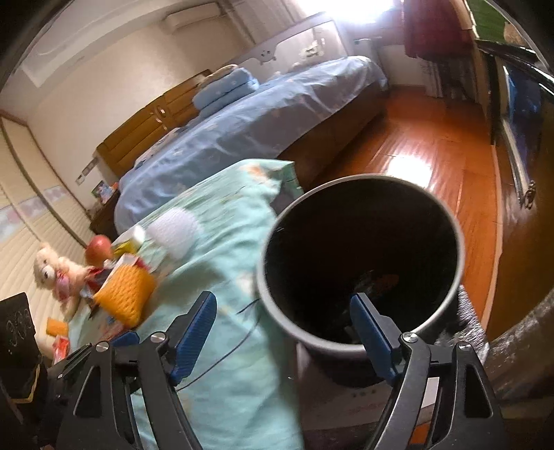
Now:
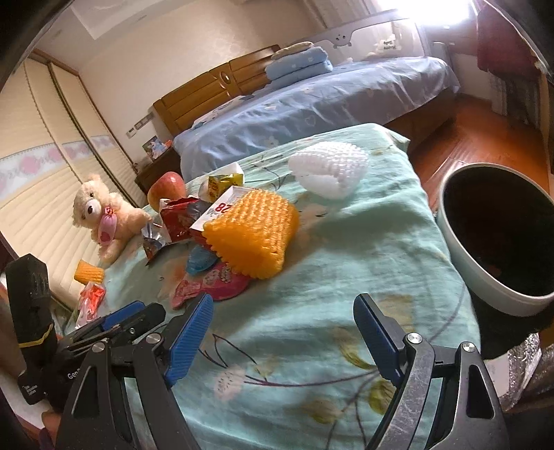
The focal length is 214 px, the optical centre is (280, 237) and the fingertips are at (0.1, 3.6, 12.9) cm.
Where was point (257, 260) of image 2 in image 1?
[121, 317]
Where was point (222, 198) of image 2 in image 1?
[114, 268]
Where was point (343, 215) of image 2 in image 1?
[174, 276]
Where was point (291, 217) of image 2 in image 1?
[140, 284]
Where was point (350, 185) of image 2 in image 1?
[181, 248]
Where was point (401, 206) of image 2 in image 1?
[205, 266]
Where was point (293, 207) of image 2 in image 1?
[149, 272]
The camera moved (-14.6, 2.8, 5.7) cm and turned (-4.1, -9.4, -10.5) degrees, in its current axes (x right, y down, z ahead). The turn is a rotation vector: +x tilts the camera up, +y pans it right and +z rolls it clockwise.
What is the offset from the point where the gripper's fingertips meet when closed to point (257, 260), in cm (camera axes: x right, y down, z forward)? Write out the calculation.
In image 1: (121, 317)
Lens distortion: too large to triangulate
Depth by eye ≈ 16.1 cm
Right of the camera = (x − centre x) × depth ÷ focal length = (257 − 280) × 16.1 ÷ 214 = -1.7 cm
Down from the camera = (y − centre y) × depth ÷ focal length = (260 − 237) × 16.1 ÷ 214 = 1.7 cm
From the fingertips = (right, down, depth) − fingertips = (-1.7, 1.7, 16.1) − (0.1, 3.6, 12.9) = (-1.8, -1.9, 3.2) cm
Between the fingers? no
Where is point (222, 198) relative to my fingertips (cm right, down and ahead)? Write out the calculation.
In image 1: (114, 268)
Lens distortion: too large to triangulate
Depth by eye ≈ 24.6 cm
Right of the camera ≈ -7.0 cm
Down from the camera ≈ -4.7 cm
From the fingertips = (right, down, depth) − fingertips = (-7.0, -4.7, 24.6) − (0.1, 3.6, 12.9) = (-7.1, -8.3, 11.7) cm
Between the fingers? no
